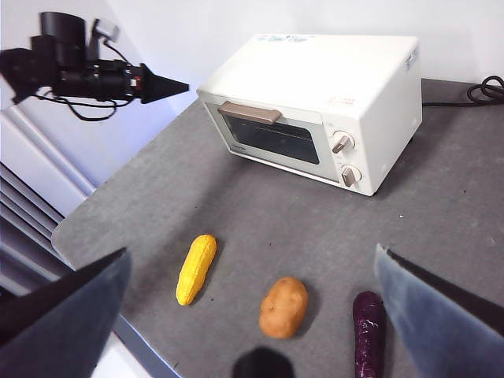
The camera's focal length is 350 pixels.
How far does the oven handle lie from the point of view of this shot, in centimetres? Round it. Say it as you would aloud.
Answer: Sixty-one centimetres
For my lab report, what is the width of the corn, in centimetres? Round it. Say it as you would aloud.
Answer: Four centimetres
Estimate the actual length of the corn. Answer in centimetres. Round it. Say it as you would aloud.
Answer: Thirteen centimetres
